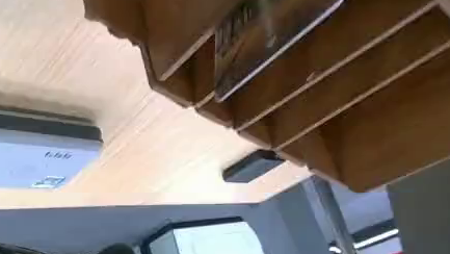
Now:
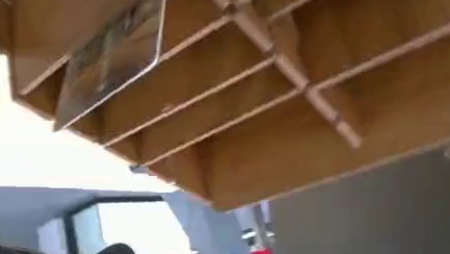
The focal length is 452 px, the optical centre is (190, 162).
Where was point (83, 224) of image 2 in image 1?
[160, 250]
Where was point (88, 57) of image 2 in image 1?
[241, 24]
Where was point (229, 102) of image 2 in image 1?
[374, 65]
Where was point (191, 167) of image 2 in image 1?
[321, 149]
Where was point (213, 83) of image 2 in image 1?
[365, 41]
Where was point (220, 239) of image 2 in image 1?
[305, 252]
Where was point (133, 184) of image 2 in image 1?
[224, 196]
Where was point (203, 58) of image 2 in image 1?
[346, 19]
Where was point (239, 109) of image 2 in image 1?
[388, 70]
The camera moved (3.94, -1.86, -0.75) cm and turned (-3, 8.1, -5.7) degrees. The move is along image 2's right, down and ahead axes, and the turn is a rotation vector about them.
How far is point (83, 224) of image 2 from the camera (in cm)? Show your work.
In image 1: (160, 250)
Lens distortion: small
With the camera's turn undone = (160, 250) rotated by (3, -8.1, 5.7) degrees = (88, 221)
Parallax in x = 88 - 83 = 5 px, too small to triangulate
Depth by eye: about 344.9 cm
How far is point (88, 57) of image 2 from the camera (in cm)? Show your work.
In image 1: (241, 24)
Lens distortion: small
With the camera's turn undone = (241, 24) rotated by (3, -8.1, 5.7) degrees = (192, 2)
Parallax in x = 192 - 88 = 104 px
Pixels from centre = 192 - 190 = 2 px
Depth = (focal length * move right - pixels from centre * move ahead) / parallax = (452 * 3.94 - 2 * (-0.75)) / 104 = (1780.88 - (-1.5)) / 104 = 1782.38 / 104 = 17.1 cm
